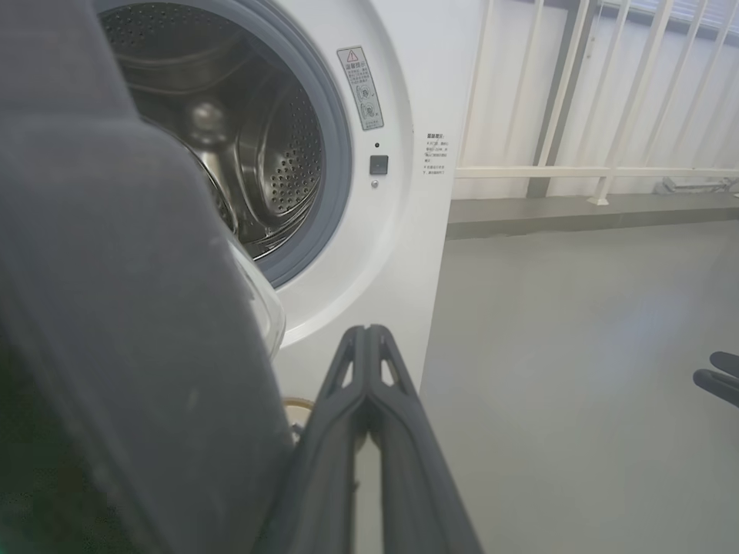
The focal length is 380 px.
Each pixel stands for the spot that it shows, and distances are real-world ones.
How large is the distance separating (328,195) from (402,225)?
0.313 feet

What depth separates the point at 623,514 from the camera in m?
0.551

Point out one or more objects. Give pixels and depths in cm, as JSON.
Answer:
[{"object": "white railing", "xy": [616, 174], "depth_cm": 143.9}]

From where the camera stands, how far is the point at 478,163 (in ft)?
4.740

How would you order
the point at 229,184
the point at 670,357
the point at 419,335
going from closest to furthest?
the point at 419,335
the point at 229,184
the point at 670,357

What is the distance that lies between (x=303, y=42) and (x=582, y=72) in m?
1.314

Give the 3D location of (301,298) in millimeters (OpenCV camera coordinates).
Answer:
(-88, 28, 493)

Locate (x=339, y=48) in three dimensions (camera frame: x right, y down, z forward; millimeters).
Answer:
(-29, -217, 357)

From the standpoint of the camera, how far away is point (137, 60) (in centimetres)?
51.9

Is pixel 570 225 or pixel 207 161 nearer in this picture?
pixel 207 161

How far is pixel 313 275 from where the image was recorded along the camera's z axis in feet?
1.581

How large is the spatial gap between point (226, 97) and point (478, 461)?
2.324 feet

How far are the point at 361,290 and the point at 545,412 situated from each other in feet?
1.541

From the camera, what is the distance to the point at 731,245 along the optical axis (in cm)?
150.3

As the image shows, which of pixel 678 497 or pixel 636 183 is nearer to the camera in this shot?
pixel 678 497

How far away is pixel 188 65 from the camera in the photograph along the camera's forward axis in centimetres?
54.0

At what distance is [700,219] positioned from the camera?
1.657 m

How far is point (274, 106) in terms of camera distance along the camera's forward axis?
623mm
